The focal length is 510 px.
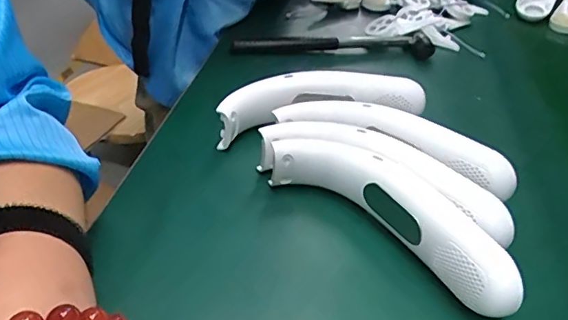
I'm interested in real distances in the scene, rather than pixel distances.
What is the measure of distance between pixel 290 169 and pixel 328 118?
57 mm

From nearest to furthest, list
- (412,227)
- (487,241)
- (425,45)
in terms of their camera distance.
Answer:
(487,241) < (412,227) < (425,45)

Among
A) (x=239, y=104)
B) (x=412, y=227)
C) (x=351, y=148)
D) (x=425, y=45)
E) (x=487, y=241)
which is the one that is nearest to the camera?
(x=487, y=241)

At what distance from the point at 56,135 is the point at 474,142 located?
0.993ft

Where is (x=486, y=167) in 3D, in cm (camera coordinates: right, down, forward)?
(15.4, 0.6, 38.6)

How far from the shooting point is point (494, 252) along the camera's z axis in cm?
31.0

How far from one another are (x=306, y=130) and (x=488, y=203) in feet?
0.498

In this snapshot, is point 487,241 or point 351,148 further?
point 351,148

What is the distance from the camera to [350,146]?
1.299 ft

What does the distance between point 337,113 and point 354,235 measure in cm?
11.0

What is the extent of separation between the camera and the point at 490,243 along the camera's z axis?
31.6cm

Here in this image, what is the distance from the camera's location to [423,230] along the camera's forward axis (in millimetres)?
348

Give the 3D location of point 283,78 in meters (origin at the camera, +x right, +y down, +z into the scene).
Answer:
(-0.001, -0.076, 0.476)

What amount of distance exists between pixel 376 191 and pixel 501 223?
8.8cm

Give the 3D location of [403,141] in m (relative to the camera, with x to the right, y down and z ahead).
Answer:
(0.094, -0.014, 0.399)

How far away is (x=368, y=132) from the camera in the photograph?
16.04 inches

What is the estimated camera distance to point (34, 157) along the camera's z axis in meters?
0.286

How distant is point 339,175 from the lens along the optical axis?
39.6cm

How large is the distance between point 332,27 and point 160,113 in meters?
0.291

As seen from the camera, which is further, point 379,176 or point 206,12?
point 206,12

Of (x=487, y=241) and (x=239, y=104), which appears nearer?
(x=487, y=241)

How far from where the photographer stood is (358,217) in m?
0.400

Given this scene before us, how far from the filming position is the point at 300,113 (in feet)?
1.438
